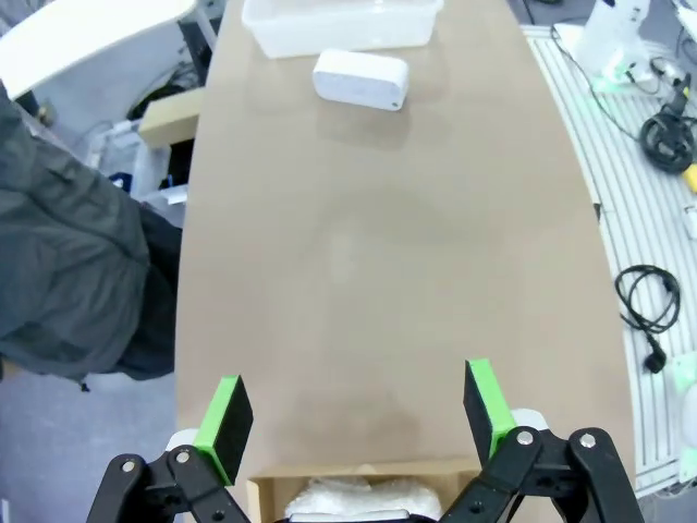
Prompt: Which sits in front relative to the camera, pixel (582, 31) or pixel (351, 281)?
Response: pixel (351, 281)

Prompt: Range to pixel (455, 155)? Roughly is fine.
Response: 538 mm

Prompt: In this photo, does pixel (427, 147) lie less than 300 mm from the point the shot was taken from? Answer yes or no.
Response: no

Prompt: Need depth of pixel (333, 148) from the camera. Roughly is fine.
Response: 559 mm

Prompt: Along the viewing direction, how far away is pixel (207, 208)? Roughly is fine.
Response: 549 mm

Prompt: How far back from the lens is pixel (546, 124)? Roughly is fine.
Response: 543 mm

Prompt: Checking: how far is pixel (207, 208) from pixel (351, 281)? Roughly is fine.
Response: 240 mm

